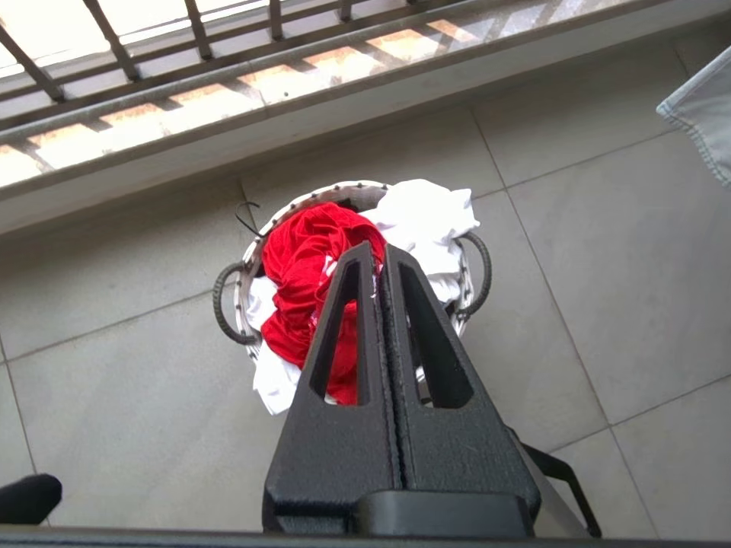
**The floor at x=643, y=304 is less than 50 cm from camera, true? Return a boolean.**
false

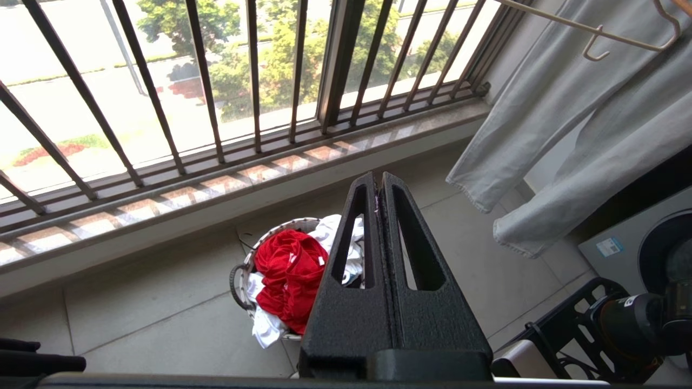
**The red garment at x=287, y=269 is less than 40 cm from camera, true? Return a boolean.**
false

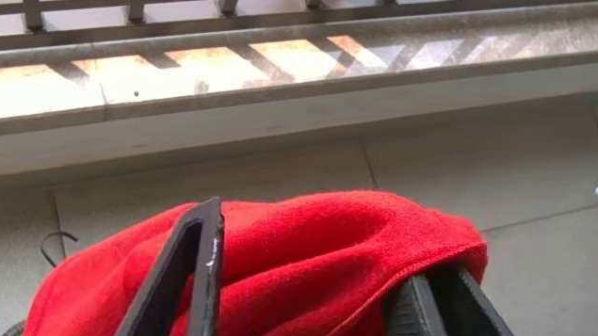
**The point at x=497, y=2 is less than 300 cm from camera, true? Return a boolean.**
true

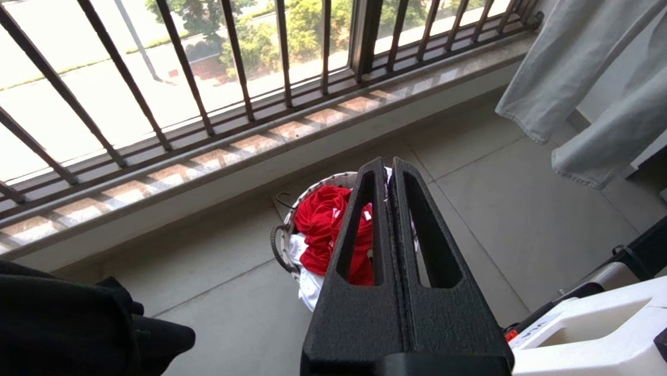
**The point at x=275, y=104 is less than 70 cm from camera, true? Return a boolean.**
false

